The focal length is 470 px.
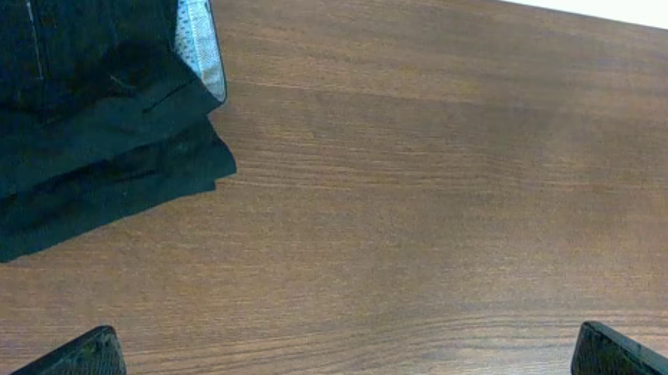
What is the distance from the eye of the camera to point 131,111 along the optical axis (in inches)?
13.64

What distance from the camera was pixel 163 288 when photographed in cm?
40.3

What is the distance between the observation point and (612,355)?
3.16 inches

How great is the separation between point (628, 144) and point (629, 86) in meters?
0.086

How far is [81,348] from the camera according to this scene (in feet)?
0.274

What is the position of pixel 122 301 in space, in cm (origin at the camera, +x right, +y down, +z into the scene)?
(-17.5, 9.4, 39.3)

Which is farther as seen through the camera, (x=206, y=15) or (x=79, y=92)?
(x=206, y=15)

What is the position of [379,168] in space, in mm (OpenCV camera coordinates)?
(48, -19, 483)

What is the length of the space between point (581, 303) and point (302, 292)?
12.35 inches

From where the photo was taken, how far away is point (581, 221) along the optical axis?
531 mm

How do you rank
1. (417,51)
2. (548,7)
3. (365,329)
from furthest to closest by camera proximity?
(548,7) > (417,51) > (365,329)

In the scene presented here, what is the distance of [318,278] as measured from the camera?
439mm

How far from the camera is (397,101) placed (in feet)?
1.667

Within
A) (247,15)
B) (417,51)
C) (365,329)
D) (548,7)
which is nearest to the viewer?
(365,329)

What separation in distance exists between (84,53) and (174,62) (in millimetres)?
82

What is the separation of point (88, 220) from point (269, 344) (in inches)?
7.09

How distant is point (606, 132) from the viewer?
0.576 m

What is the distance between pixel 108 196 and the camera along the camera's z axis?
369mm

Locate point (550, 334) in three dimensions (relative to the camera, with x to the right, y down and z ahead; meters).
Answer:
(0.231, 0.156, 0.486)

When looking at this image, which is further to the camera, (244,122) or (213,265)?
(244,122)

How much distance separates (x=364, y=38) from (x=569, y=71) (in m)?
0.278

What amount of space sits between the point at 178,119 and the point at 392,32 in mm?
278

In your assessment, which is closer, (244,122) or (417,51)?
(244,122)
